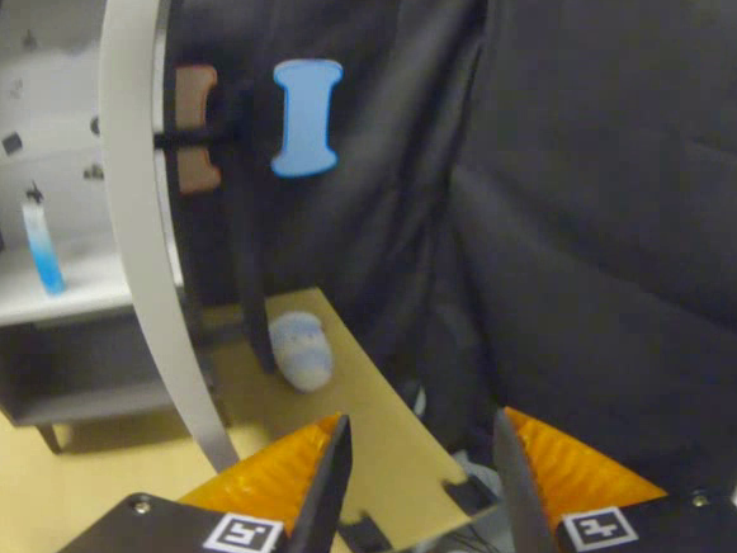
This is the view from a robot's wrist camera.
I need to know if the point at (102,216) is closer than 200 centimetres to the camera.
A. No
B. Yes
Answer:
B. Yes
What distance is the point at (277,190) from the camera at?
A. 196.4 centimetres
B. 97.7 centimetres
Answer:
B. 97.7 centimetres
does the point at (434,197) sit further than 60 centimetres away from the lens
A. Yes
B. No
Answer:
A. Yes
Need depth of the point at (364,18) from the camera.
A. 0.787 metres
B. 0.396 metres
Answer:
A. 0.787 metres
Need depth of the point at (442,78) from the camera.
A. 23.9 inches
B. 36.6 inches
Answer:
B. 36.6 inches
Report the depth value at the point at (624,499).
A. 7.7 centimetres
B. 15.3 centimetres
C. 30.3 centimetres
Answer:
A. 7.7 centimetres
